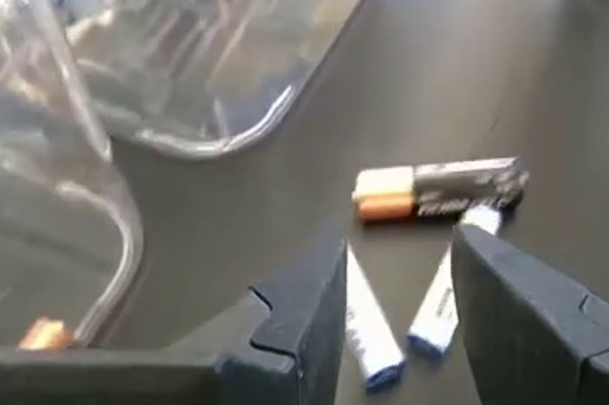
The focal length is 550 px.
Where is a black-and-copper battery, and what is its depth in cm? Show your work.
Location: (433, 190)
Edges: (353, 197), (526, 182)
Span in the image = sqrt((526 - 353)^2 + (197 - 182)^2) = 174 px
True span ≈ 5.2 cm
Depth = focal length * true span / span in the image = 550 * 5.2 / 174 = 16.4 cm
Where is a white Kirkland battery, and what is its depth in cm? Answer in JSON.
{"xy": [433, 328], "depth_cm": 13.8}
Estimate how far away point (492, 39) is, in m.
0.215
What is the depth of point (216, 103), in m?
0.197
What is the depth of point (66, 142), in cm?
18.8
